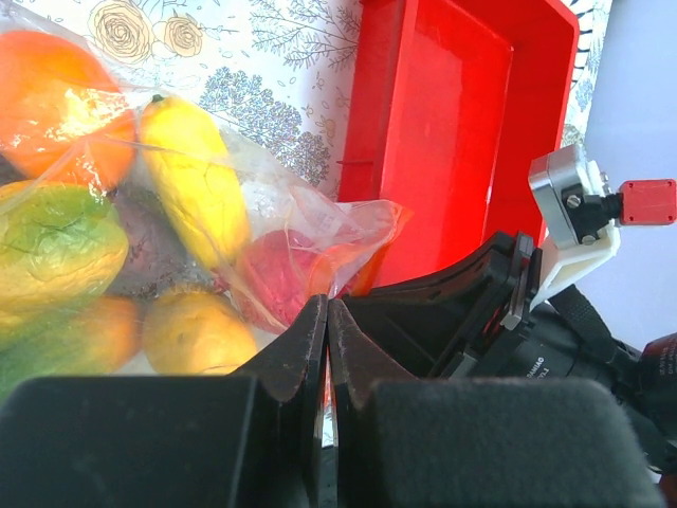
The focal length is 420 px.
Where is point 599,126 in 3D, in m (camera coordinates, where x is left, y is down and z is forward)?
(-0.487, -0.238, 0.742)

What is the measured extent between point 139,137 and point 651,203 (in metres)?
0.241

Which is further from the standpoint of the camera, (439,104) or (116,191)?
(439,104)

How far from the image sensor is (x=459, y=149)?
498 millimetres

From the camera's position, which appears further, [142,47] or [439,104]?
[439,104]

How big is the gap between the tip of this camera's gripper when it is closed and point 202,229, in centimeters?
11.9

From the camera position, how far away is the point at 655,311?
0.661 m

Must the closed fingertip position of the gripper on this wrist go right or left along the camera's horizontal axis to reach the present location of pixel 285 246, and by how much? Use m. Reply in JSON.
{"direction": "left", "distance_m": 0.025}

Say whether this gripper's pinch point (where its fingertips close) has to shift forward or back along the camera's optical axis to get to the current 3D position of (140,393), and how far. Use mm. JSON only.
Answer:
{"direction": "back", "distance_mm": 117}

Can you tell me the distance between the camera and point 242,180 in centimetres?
25.6

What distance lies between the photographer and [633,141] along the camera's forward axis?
70.2 cm

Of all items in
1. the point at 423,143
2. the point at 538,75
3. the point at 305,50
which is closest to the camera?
the point at 305,50

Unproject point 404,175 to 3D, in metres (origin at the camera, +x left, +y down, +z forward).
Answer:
(-0.080, -0.089, 0.447)

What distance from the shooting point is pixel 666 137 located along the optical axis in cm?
66.7

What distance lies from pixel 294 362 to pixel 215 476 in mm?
57

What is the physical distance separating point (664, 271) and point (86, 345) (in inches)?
31.33

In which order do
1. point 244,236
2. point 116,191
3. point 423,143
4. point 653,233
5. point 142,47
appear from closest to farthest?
point 116,191, point 244,236, point 142,47, point 423,143, point 653,233

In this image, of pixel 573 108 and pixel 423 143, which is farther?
pixel 573 108

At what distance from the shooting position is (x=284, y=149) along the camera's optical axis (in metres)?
0.357

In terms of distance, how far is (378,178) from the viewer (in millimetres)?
331

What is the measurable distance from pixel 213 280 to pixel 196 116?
0.325 ft

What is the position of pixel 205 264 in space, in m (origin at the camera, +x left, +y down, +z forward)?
(0.076, 0.004, 0.252)

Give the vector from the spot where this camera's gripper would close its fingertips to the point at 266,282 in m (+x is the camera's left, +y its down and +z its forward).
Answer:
(0.036, -0.004, 0.095)

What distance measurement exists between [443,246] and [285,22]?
0.304 meters

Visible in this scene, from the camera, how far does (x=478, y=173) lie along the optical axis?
1.735 feet

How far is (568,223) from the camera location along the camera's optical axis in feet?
0.624

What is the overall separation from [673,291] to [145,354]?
76.4 cm
